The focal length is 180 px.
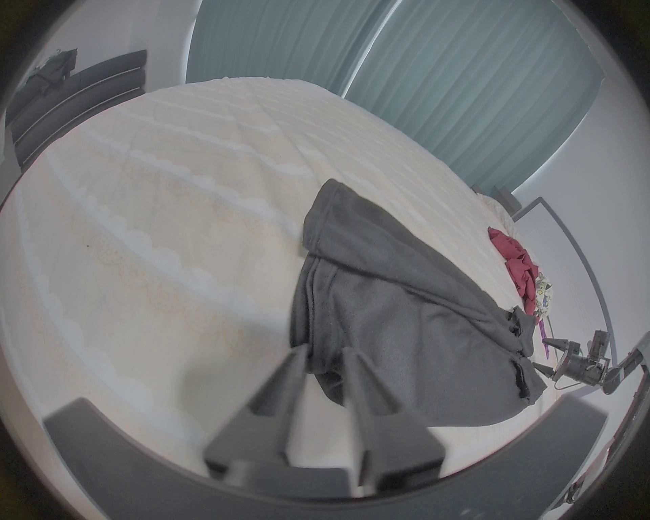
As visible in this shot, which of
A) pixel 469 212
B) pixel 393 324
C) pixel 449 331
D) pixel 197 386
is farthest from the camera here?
pixel 469 212

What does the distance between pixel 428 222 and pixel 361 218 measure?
0.183 meters

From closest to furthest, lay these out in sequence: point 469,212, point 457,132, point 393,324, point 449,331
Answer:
1. point 393,324
2. point 449,331
3. point 469,212
4. point 457,132

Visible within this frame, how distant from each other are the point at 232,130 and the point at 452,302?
35.5cm

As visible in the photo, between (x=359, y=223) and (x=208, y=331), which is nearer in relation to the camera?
(x=208, y=331)

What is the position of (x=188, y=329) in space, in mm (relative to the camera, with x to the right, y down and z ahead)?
(-74, 38, 78)

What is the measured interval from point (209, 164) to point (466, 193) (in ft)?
3.633

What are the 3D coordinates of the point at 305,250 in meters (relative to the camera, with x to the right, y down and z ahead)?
(-0.015, -0.008, 0.145)

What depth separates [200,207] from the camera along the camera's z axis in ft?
0.391

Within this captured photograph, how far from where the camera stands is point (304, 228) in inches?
5.64

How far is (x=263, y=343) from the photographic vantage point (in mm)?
92

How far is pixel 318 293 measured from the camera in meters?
0.126

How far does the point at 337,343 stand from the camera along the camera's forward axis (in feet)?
0.364

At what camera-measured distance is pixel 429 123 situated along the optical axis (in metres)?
1.030

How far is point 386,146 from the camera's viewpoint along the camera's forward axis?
447 millimetres

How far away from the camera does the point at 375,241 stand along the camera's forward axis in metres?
0.156

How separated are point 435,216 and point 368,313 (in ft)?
0.938

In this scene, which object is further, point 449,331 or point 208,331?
point 449,331

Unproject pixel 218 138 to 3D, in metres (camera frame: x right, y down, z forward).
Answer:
(-0.132, -0.153, 0.174)

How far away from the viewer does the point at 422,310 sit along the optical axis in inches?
6.11

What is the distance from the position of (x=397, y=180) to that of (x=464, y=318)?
0.270m

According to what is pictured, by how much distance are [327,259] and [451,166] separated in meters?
1.796

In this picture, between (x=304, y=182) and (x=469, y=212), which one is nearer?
(x=304, y=182)
